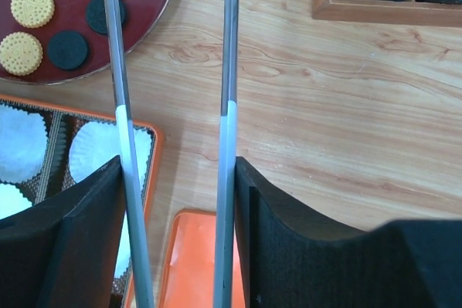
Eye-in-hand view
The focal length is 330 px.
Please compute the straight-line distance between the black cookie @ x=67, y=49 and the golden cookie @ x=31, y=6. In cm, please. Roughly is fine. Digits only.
7
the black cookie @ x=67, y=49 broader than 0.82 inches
Yep.
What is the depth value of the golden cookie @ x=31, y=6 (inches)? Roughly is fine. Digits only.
15
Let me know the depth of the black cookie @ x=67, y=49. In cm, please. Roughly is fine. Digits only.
37
